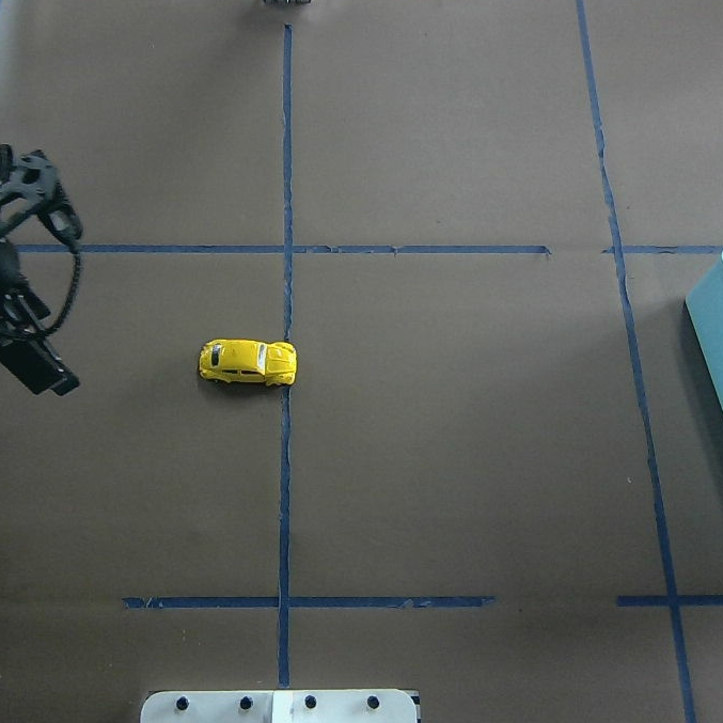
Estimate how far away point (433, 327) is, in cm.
86.4
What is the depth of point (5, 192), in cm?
54.3
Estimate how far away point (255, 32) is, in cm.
101.8
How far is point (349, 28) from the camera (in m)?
1.02
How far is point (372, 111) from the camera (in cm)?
97.6
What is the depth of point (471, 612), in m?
0.76
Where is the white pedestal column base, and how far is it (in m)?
(217, 705), 0.708 m
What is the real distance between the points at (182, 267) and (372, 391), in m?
0.27
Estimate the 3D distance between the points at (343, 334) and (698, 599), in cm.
45.9
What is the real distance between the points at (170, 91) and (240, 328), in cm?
34.9
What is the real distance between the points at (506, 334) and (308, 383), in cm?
23.7
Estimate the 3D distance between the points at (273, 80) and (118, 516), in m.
0.58
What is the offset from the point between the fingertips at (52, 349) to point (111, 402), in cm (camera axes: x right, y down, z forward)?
1.6, 6.0, 14.5
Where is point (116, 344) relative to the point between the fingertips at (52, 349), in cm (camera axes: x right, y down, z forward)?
1.6, -0.3, 17.1
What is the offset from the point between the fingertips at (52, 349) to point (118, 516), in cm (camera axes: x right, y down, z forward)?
3.4, 17.7, 10.4
